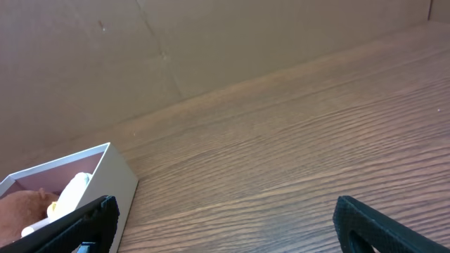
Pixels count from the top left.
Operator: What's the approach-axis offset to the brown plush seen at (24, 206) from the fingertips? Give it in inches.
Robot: 7.0 inches.
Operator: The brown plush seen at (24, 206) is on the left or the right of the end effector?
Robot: Left.
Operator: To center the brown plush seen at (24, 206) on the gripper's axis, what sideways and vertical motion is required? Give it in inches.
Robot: 11.4 inches to the left, then 6.8 inches down.
